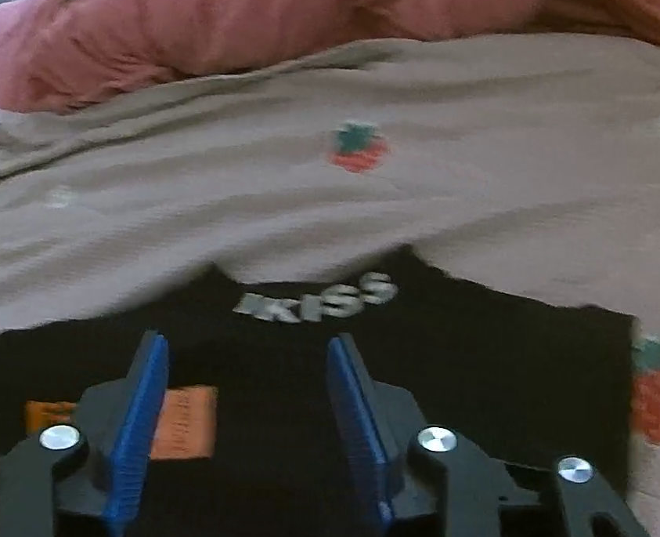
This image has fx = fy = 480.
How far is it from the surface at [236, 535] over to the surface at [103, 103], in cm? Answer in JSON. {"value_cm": 48.6}
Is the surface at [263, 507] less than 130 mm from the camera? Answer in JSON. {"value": false}
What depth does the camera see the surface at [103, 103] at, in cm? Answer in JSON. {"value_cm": 49.3}
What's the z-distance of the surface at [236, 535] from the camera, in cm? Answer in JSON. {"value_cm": 20.4}
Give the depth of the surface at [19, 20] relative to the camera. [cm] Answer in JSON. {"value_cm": 59.8}
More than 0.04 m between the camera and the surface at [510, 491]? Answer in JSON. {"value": true}
